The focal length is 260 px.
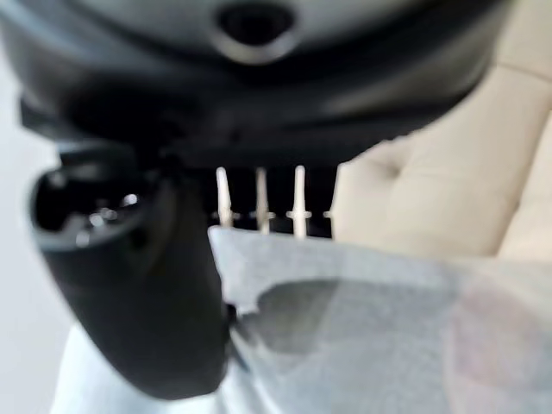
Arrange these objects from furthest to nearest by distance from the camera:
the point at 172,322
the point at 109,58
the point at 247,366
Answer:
the point at 247,366
the point at 172,322
the point at 109,58

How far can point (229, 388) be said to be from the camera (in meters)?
0.091

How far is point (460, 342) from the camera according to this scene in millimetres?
92

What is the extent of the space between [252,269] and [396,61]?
8.0cm

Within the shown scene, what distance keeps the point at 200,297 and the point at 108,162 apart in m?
0.037

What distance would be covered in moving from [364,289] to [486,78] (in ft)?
1.460

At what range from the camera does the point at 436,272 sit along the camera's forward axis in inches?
3.85

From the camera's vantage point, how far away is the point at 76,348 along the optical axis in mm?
119

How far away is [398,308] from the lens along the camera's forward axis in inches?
3.72

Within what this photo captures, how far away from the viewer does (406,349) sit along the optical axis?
91 millimetres

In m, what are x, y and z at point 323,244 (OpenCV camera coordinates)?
(0.019, 0.012, 0.105)

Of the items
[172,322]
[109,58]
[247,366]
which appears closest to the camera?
[109,58]

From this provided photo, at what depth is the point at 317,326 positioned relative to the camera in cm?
9.2

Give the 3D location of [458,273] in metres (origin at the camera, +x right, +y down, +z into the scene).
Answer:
(0.069, 0.022, 0.099)

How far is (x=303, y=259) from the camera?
0.103 m

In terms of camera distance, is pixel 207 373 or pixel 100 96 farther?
pixel 207 373

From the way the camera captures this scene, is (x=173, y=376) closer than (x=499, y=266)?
Yes

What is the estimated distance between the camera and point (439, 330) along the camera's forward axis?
0.093 metres

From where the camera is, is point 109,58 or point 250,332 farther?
point 250,332

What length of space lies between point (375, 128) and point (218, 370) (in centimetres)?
7.9

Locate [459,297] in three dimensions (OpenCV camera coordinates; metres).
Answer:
(0.068, 0.030, 0.096)
